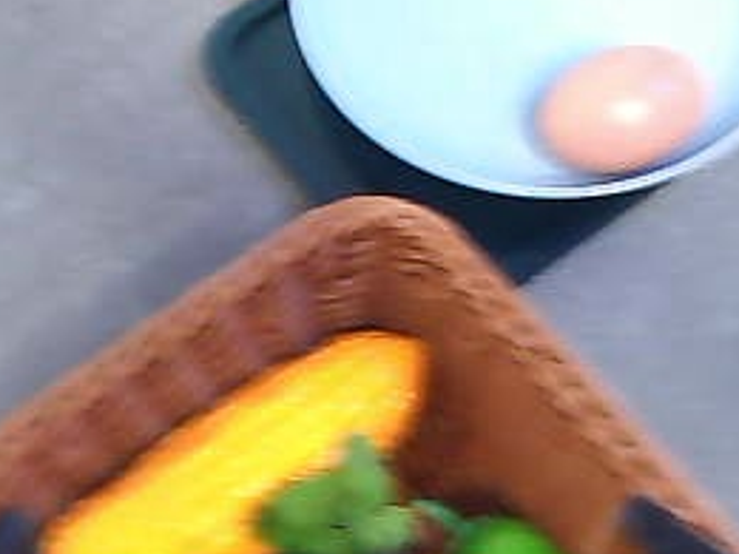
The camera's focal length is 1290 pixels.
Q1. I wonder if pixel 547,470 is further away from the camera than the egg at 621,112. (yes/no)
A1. no

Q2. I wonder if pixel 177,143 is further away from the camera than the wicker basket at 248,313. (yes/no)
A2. yes

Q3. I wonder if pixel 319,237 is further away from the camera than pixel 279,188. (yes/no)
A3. no

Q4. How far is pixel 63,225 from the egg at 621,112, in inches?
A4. 8.5

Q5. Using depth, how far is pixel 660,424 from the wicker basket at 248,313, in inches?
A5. 5.7

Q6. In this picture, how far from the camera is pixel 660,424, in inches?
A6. 17.5

